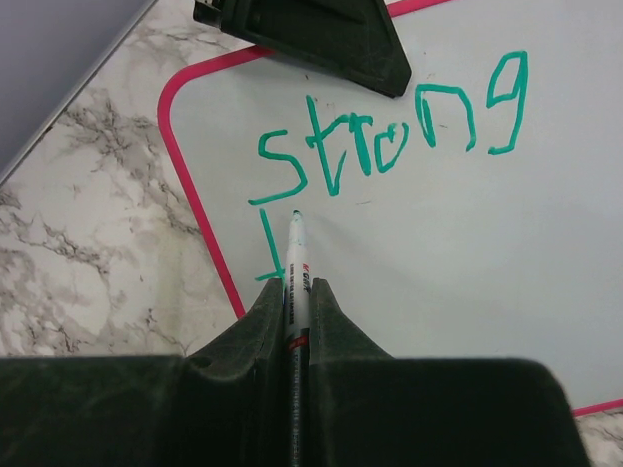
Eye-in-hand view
Say the depth of the slim white-barrelled green marker @ (x=296, y=257).
A. 50.3 centimeters B. 8.1 centimeters C. 27.3 centimeters D. 14.9 centimeters
-> D. 14.9 centimeters
Checking: how far is the spot at pixel (x=116, y=92) from my camera right now?
A. 23.0 centimeters B. 93.3 centimeters C. 187.9 centimeters D. 46.3 centimeters
-> D. 46.3 centimeters
9 centimeters — is the spot at pixel (x=318, y=257) closer than that to the camera?
A. No B. Yes
-> A. No
